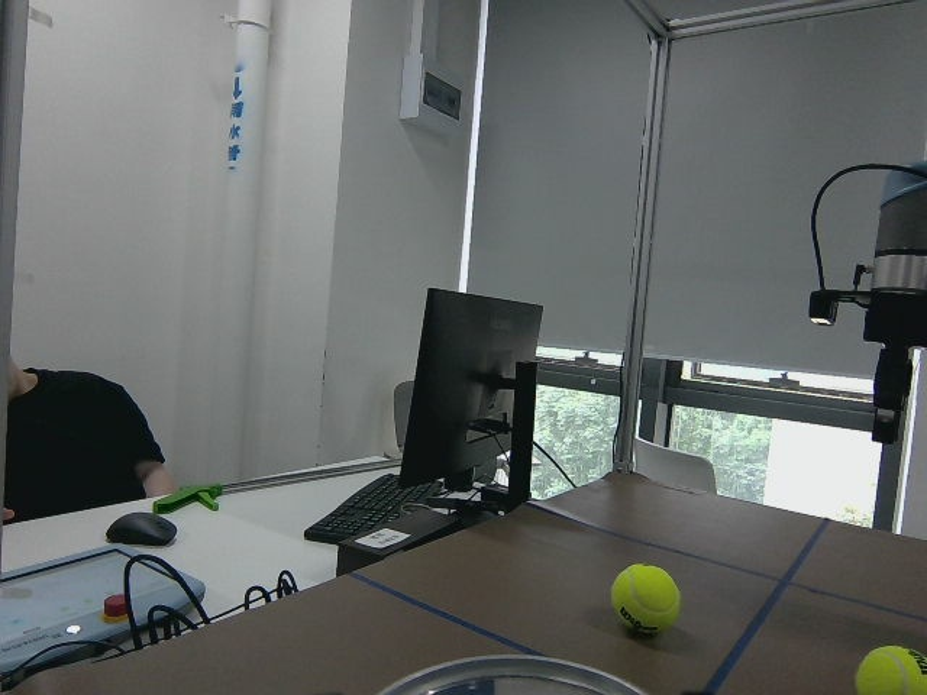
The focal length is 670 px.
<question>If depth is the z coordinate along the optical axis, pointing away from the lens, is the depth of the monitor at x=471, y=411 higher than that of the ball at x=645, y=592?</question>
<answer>yes</answer>
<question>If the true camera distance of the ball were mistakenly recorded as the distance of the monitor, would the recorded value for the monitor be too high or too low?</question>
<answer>too low</answer>
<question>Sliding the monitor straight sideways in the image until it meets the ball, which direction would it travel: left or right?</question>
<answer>right</answer>
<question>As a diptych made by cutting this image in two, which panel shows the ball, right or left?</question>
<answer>right</answer>
